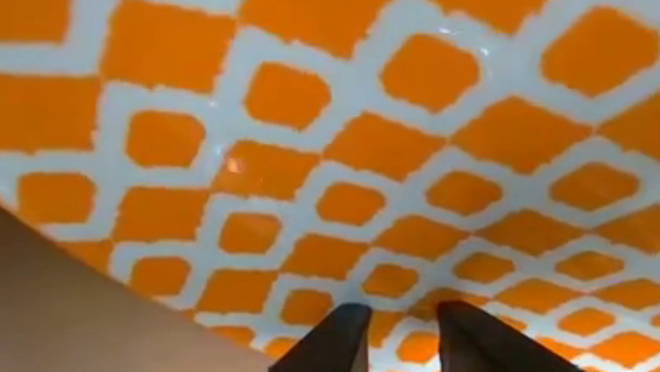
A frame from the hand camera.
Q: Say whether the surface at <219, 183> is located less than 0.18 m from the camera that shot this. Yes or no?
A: yes
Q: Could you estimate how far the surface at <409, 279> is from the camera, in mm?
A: 104 mm
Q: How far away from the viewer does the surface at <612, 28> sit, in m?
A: 0.076 m
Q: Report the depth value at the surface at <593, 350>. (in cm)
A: 11.5 cm
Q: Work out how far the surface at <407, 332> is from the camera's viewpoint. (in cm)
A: 11.2 cm
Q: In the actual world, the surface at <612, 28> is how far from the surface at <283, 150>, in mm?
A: 48 mm
